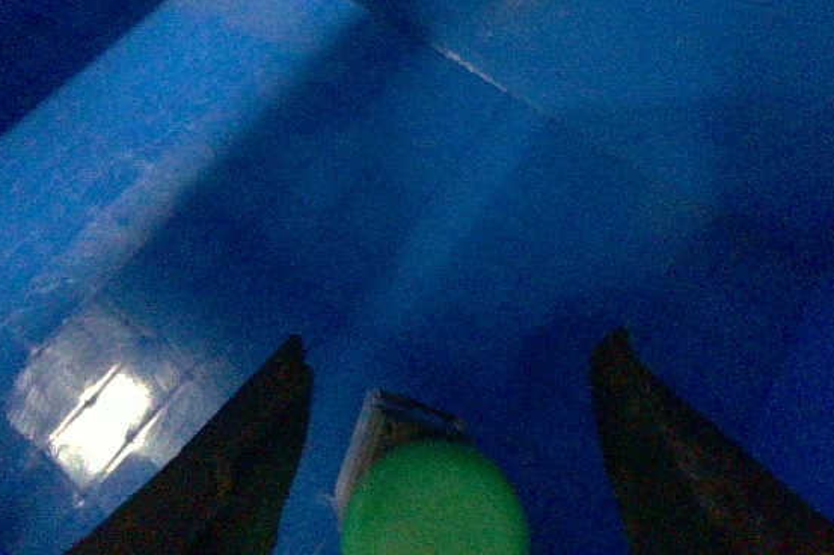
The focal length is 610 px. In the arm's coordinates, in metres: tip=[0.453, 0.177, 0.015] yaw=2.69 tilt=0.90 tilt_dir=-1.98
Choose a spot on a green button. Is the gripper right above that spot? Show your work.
Green button: at (433, 507)
Where the gripper would land: (440, 414)
Offset right in the picture ≈ -0.003 m
Offset up in the picture ≈ -0.025 m
Picture right, in the arm's axes = (cos(yaw), sin(yaw)) = (cos(2.69), sin(2.69)) = (-0.900, 0.436)
Picture up, in the arm's axes = (-sin(yaw), cos(yaw)) = (-0.436, -0.900)
Move = offset right × picture right + offset up × picture up = -0.003 × (-0.900, 0.436) + (-0.025) × (-0.436, -0.900) = (0.014, 0.021) m
Goal = tip + move = (0.453, 0.177) + (0.014, 0.021) = (0.467, 0.198) m
Distance to move = √(0.014² + 0.021²) = 0.025 m
Lined up (within 0.02 m)? 0.025 ≥ 0.02, so no
